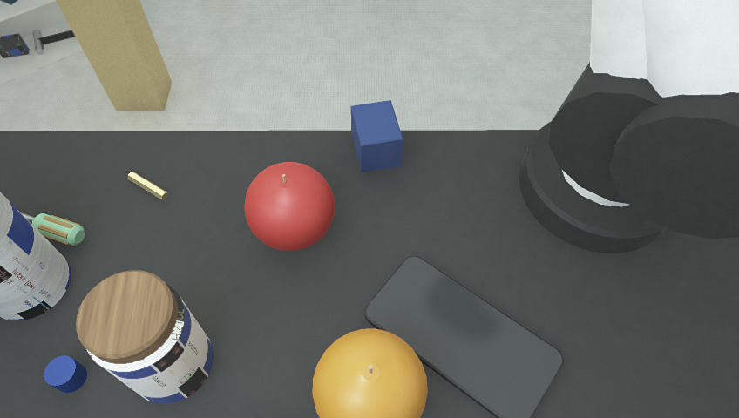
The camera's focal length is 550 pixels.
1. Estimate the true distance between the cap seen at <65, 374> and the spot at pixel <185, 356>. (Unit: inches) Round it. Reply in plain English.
The distance separating the cap seen at <65, 374> and the spot at pixel <185, 356> is roughly 4 inches.
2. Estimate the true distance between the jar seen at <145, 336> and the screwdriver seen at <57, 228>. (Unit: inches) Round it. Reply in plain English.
The distance separating the jar seen at <145, 336> and the screwdriver seen at <57, 228> is roughly 8 inches.
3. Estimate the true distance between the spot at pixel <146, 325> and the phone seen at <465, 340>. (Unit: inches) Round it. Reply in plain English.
The distance separating the spot at pixel <146, 325> and the phone seen at <465, 340> is roughly 9 inches.
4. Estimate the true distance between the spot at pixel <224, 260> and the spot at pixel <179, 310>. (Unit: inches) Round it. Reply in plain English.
The distance separating the spot at pixel <224, 260> and the spot at pixel <179, 310> is roughly 5 inches.
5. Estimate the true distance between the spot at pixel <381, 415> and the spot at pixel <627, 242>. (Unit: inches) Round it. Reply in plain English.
The distance separating the spot at pixel <381, 415> and the spot at pixel <627, 242> is roughly 11 inches.
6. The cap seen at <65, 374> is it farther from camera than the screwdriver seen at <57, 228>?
No
